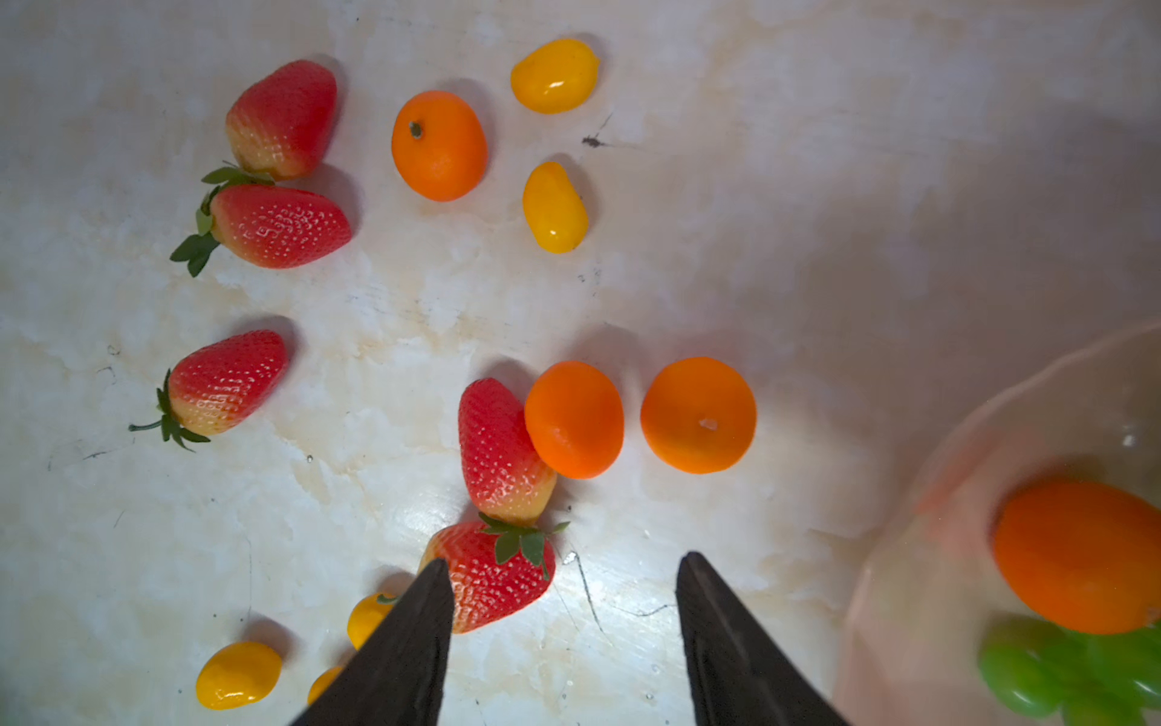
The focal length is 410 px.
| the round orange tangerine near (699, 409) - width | 4.2 cm |
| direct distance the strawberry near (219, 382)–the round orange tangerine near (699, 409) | 22.0 cm |
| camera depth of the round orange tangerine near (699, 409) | 15.4 cm |
